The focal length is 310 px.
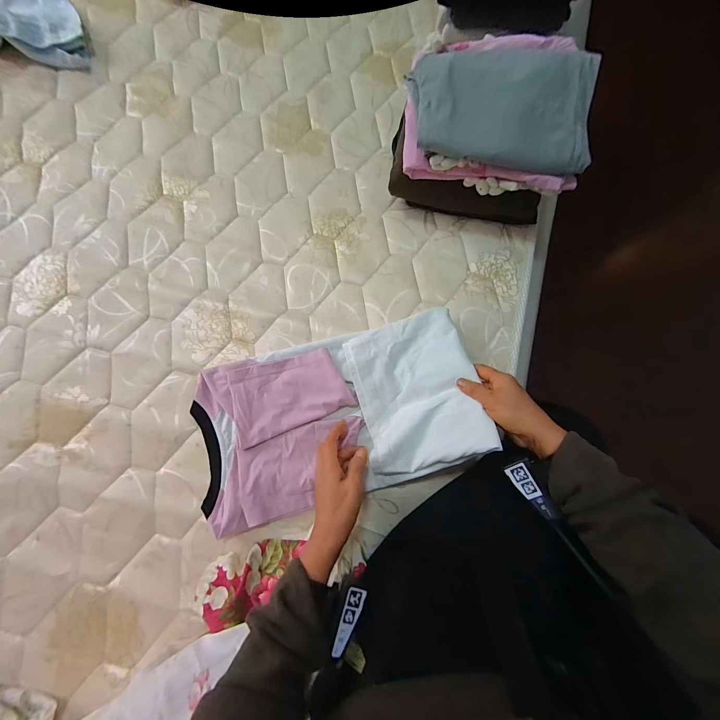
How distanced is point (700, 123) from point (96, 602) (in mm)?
1747

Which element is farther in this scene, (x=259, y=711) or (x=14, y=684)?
(x=14, y=684)

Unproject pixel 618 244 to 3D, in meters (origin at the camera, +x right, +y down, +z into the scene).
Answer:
(0.903, -0.403, 1.095)

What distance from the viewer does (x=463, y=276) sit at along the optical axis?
0.54m

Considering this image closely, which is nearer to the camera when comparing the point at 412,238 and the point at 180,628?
the point at 180,628

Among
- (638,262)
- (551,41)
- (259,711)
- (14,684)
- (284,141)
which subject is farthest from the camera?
(638,262)

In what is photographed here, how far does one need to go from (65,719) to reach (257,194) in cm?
78.4

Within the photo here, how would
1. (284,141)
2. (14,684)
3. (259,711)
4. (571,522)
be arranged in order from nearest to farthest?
1. (259,711)
2. (571,522)
3. (14,684)
4. (284,141)

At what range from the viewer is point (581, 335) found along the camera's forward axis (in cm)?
107.7

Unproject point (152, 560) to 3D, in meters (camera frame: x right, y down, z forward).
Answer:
(-0.287, 0.278, 0.433)

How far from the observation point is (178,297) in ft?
1.73

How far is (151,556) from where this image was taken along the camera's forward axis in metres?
0.43

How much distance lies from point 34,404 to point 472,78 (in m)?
0.80

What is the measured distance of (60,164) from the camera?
0.58 m

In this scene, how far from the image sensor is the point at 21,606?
41.1cm

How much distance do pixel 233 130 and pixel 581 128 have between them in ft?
1.94

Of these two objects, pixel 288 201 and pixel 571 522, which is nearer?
pixel 571 522

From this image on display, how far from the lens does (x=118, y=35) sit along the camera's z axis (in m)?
0.65

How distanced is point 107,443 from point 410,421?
0.45 m

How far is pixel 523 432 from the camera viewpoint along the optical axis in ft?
1.17

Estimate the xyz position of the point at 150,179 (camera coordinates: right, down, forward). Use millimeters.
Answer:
(-383, -330, 572)

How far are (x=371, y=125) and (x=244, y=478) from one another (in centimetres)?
67.9

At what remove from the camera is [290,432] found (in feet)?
1.55
